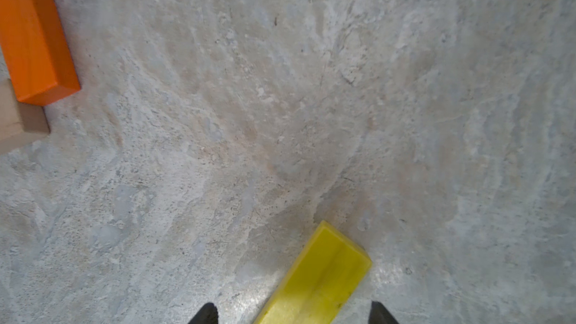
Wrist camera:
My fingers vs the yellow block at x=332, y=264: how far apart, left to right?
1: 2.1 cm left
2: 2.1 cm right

2

